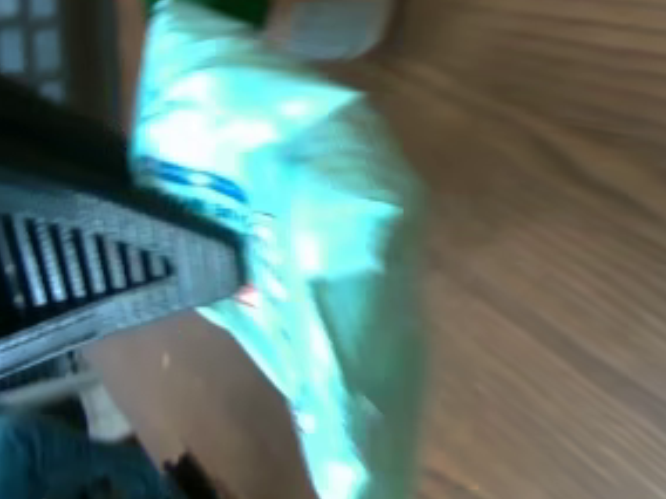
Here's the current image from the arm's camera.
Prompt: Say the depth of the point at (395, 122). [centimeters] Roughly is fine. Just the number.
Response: 33

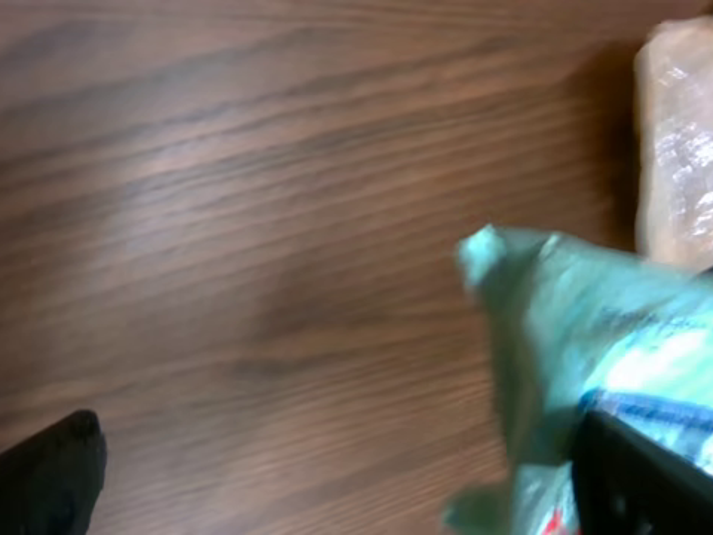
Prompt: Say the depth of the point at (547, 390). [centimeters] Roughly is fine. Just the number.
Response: 9

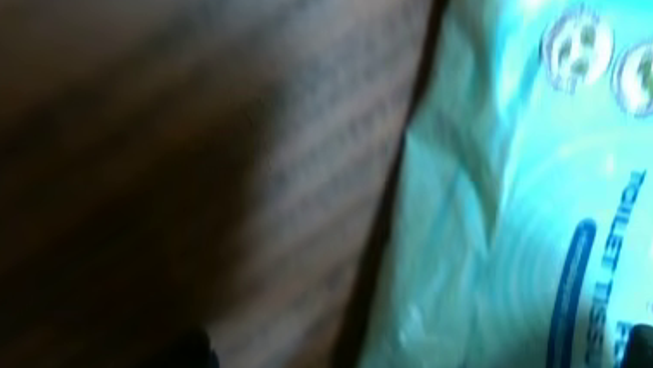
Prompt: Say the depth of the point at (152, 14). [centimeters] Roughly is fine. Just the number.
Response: 9

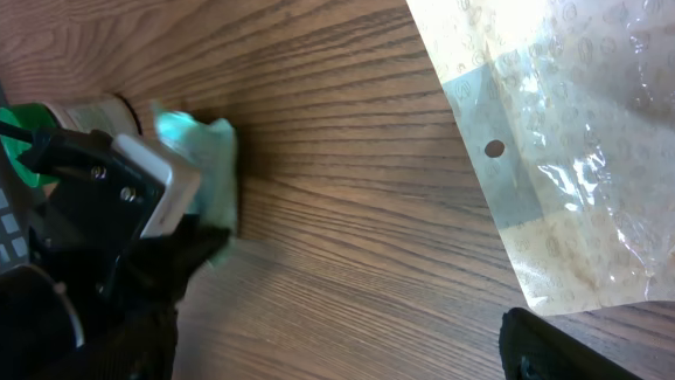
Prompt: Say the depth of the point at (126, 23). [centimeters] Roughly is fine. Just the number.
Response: 31

